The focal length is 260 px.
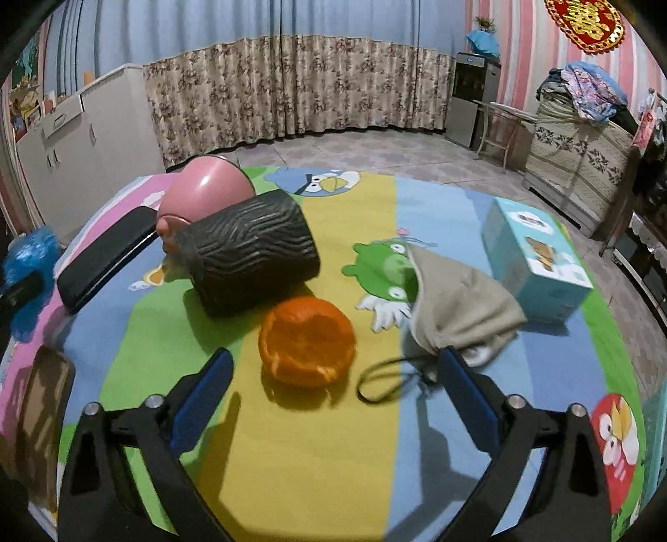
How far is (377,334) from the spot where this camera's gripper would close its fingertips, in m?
0.035

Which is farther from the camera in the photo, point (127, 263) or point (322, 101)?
point (322, 101)

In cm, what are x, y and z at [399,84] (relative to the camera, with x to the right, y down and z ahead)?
(61.7, -181.1, 190.5)

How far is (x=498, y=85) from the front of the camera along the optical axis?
160.3 centimetres

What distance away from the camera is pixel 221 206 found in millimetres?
175

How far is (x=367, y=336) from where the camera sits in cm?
15.3

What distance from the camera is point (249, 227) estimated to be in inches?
5.22

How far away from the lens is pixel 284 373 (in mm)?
111

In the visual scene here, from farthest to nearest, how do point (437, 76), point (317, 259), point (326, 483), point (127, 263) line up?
point (437, 76) → point (127, 263) → point (317, 259) → point (326, 483)

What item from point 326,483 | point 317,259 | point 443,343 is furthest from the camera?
point 317,259

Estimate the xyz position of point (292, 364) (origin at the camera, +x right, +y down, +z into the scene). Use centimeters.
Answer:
(-1.9, 4.0, 10.8)

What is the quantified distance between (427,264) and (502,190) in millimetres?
1777

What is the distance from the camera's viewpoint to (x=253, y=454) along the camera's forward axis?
102mm

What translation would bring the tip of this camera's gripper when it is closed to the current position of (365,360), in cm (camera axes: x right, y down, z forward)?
(1.7, 1.3, 1.3)

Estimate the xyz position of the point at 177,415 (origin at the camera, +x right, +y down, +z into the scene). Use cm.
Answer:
(-4.7, 4.3, 5.8)

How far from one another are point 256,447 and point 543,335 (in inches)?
8.18

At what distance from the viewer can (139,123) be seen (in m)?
1.012

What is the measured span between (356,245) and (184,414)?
175 mm

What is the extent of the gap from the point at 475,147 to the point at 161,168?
2697 mm

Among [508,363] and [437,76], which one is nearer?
[508,363]

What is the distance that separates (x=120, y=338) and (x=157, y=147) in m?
1.807

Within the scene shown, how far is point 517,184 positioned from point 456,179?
2.156ft

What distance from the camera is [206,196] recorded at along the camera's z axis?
0.167 metres

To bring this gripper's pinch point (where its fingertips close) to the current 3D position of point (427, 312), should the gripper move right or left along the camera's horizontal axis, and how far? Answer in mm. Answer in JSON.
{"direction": "right", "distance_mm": 52}

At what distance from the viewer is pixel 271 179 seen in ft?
0.964

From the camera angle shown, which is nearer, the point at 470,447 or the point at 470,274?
the point at 470,447

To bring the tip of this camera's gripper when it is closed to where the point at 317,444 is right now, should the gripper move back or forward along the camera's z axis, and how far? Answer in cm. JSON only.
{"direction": "back", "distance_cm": 2.2}
